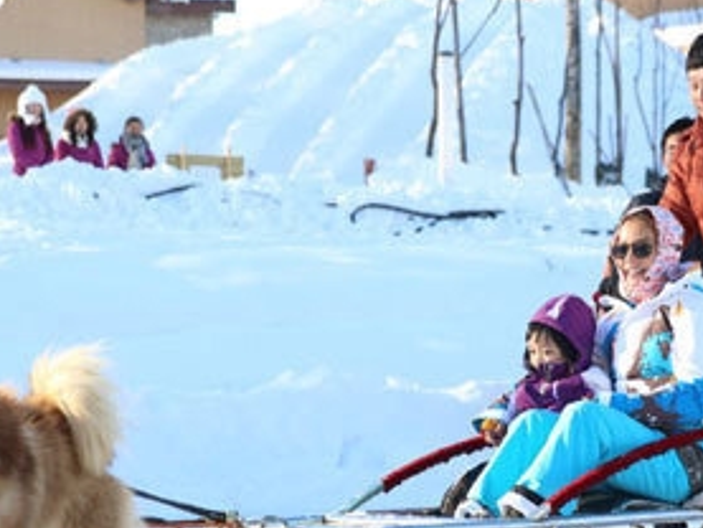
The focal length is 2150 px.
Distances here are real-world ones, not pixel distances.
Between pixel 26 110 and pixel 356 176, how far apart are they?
38.8 feet

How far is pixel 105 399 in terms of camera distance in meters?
4.85

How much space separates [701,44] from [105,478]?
234cm

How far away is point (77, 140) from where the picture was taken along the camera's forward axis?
2083 centimetres

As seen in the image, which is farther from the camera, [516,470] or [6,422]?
[516,470]

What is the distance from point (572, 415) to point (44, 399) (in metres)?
1.42

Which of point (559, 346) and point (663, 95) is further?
point (663, 95)

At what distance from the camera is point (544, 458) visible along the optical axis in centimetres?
551

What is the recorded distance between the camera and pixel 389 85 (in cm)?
3575

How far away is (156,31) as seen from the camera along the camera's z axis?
46.1 metres

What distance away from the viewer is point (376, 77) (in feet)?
119

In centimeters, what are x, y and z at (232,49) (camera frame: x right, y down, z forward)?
(-215, -387, 3875)

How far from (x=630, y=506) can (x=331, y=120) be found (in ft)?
97.1

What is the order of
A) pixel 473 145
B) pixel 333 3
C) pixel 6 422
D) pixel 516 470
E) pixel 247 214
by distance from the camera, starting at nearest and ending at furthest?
1. pixel 6 422
2. pixel 516 470
3. pixel 247 214
4. pixel 473 145
5. pixel 333 3

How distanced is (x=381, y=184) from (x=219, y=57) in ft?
54.8

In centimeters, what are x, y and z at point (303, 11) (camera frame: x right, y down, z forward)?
(-90, -474, 4027)

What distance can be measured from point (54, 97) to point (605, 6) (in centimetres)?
1075

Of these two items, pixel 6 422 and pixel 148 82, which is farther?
pixel 148 82

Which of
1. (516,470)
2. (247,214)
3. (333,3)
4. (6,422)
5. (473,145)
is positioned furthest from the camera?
(333,3)

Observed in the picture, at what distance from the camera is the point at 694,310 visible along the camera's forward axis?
561cm

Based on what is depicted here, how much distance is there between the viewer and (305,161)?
3316cm

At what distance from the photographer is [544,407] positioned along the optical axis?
5.81 metres

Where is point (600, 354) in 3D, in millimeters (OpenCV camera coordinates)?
(681, 247, 5911)
